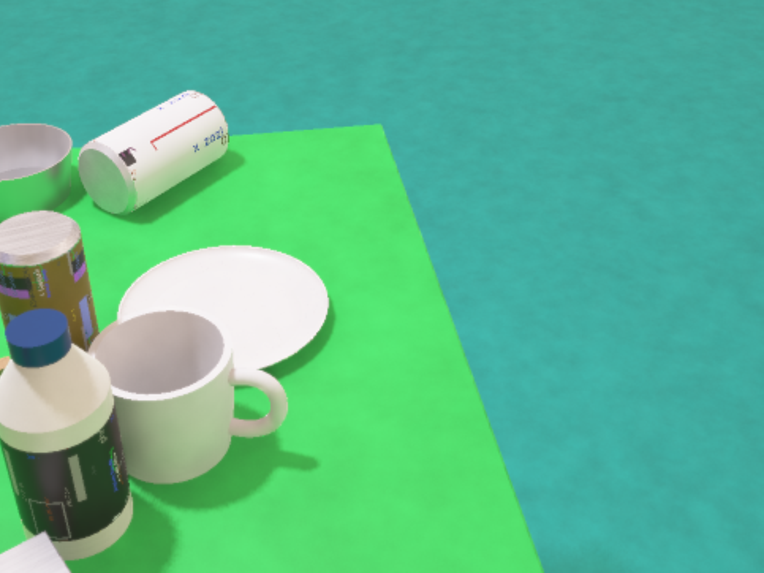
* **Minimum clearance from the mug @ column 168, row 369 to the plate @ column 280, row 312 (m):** 0.008
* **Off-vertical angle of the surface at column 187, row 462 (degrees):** 7
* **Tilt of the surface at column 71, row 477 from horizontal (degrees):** 90
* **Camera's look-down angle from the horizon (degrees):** 37
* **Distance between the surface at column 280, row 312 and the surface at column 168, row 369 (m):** 0.109
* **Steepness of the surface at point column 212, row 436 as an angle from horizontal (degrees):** 84
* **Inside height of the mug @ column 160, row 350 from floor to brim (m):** 0.066
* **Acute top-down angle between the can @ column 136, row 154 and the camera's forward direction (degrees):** 33
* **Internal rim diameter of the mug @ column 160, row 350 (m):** 0.074
